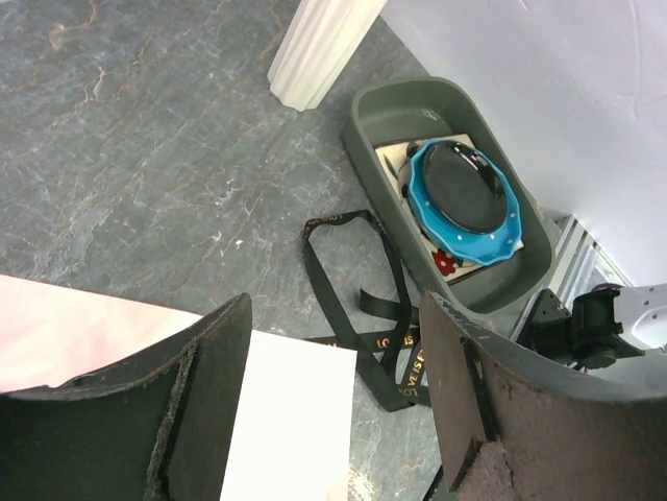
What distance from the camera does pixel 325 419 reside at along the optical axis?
0.430 metres

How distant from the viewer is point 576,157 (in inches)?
28.18

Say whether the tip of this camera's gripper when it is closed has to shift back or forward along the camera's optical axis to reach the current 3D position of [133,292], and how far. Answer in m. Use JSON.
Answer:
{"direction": "forward", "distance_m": 0.239}

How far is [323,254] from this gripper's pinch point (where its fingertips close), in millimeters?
353

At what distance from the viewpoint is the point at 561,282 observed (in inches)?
27.60

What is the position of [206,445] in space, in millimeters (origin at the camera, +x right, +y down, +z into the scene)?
(-33, 47, 99)

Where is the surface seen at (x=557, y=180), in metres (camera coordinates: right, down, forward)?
(0.408, -0.135, 0.760)

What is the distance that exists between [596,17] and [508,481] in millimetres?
724

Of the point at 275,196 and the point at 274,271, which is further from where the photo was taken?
the point at 275,196

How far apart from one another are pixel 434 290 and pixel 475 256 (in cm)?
8.8

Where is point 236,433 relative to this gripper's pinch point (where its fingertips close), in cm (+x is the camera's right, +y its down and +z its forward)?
(-9.6, 15.4, 23.6)

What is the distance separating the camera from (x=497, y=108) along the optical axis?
2.434 feet

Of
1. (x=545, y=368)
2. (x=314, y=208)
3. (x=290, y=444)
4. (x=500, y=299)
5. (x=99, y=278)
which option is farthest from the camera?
(x=500, y=299)

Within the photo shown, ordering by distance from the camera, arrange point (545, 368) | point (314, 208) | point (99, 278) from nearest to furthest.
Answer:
point (545, 368) < point (99, 278) < point (314, 208)

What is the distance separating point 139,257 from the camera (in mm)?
402

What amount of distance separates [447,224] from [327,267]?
0.177 m

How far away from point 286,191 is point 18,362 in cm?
31.2

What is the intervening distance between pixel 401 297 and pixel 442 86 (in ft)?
1.137

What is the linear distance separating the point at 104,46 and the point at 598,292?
0.669 m

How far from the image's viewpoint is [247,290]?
441 millimetres

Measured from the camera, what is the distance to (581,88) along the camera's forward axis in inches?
25.51

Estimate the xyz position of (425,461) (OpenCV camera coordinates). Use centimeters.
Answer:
(10.0, 24.3, 47.0)

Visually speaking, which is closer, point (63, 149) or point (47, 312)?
point (47, 312)

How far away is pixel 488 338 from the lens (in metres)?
0.100

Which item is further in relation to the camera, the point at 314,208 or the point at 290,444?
the point at 314,208

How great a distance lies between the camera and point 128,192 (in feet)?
1.371

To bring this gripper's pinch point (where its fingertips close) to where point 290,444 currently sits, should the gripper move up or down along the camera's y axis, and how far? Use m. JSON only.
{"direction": "down", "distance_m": 0.173}
